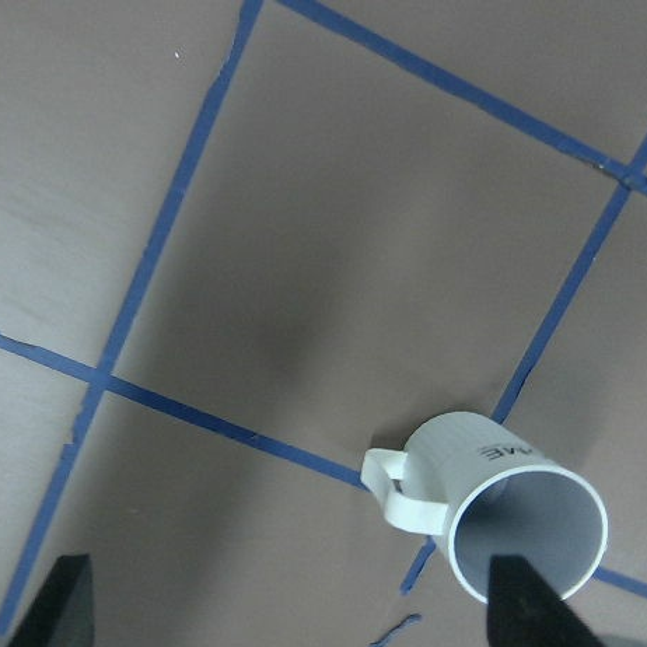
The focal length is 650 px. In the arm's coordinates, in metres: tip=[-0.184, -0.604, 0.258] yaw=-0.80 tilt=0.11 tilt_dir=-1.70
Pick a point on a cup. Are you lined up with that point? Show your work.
Cup: pixel (478, 490)
Going straight down, the gripper lands at: (227, 351)
Error right in the picture ≈ 0.129 m
Error up in the picture ≈ -0.060 m
Picture right, in the arm's axes = (cos(yaw), sin(yaw)) = (cos(-0.80), sin(-0.80)) = (0.697, -0.717)
Picture up, in the arm's axes = (-sin(yaw), cos(yaw)) = (0.717, 0.697)
Move = error right × picture right + error up × picture up = 0.129 × (0.697, -0.717) + (-0.060) × (0.717, 0.697) = (0.047, -0.134) m
Target = tip + move = (-0.184, -0.604) + (0.047, -0.134) = (-0.137, -0.738) m
Distance to move = √(0.047² + (-0.134)²) = 0.142 m
Lined up (within 0.02 m)? 0.142 ≥ 0.02, so no
